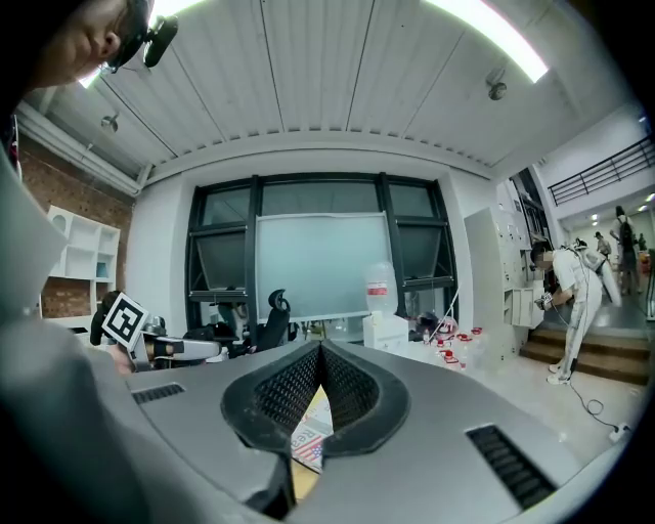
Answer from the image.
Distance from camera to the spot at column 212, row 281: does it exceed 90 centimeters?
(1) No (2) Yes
2

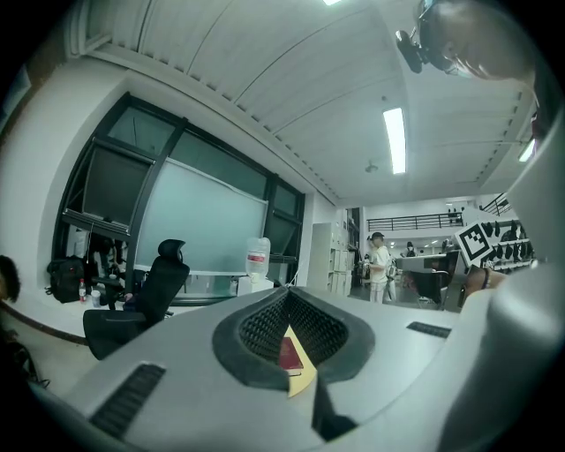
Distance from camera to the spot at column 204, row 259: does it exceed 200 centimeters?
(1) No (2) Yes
1

